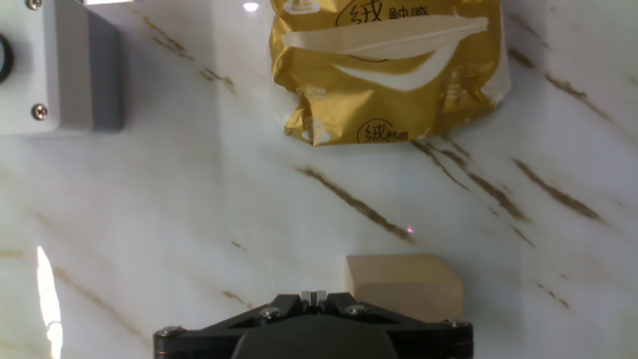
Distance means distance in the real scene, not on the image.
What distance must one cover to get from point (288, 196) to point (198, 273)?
0.078 metres

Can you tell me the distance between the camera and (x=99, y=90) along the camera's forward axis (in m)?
0.261

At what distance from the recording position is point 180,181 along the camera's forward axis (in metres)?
0.294

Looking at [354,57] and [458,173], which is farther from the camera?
[458,173]

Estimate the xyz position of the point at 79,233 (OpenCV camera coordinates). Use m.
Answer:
(-0.158, 0.038, 0.294)

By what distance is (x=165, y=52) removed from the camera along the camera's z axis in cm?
28.9

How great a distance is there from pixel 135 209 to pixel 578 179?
0.292 meters

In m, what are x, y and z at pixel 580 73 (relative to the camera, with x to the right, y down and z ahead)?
(0.168, -0.066, 0.294)

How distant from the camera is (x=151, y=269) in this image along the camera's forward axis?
29.7 cm

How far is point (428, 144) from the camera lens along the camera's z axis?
0.967 feet

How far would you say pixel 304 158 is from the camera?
29.4 cm

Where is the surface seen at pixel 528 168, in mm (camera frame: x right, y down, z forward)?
(136, -5, 298)

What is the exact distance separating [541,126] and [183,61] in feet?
0.773

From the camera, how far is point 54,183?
0.959ft

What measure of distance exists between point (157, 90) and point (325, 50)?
12.3cm

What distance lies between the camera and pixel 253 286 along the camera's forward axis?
0.299m

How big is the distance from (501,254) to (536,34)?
0.145 m

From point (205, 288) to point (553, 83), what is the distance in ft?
0.866

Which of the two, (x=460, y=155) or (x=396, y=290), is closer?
(x=396, y=290)

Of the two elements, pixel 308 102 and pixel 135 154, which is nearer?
pixel 308 102

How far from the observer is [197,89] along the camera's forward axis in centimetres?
29.0
